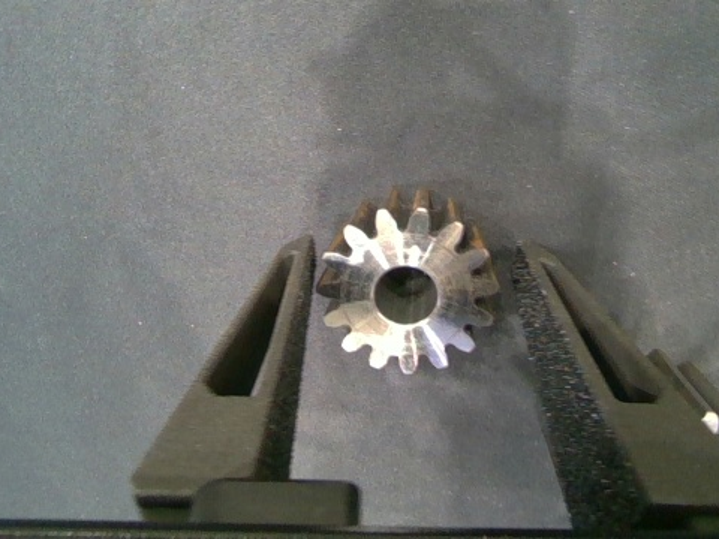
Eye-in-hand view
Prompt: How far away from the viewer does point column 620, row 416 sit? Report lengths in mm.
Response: 73

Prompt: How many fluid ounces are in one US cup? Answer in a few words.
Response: 8 fluid ounces

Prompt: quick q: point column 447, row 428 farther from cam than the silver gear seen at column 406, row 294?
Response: Yes

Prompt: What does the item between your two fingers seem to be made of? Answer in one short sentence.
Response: It seems to be made of shiny metal.

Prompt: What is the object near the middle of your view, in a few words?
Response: A silver toothed gear

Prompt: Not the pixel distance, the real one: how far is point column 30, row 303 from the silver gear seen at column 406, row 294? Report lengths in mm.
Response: 126

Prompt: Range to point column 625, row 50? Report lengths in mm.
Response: 115

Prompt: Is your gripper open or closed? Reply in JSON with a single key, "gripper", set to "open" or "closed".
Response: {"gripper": "open"}

